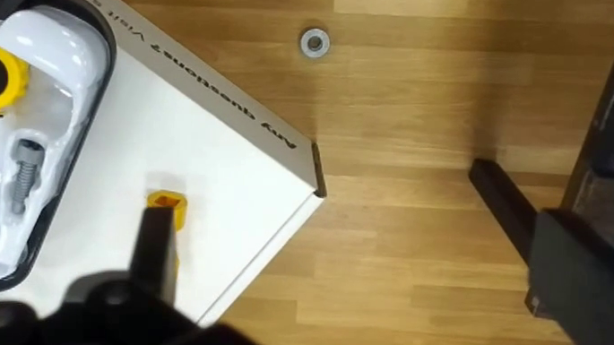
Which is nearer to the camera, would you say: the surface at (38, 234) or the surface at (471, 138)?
The surface at (38, 234)

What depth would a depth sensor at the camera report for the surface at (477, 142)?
Roughly 59 centimetres

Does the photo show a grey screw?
Yes

